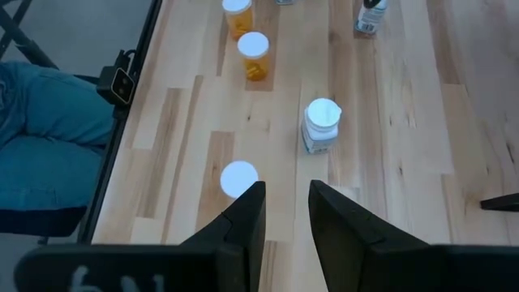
Question: the white cap at (253, 41) how wide
Options: 45 mm | 76 mm
Answer: 45 mm

Question: What is the Euclidean distance between the white cap at (253, 41) and the pale white bottle at (319, 124)?
Options: 355 mm | 168 mm
Answer: 168 mm

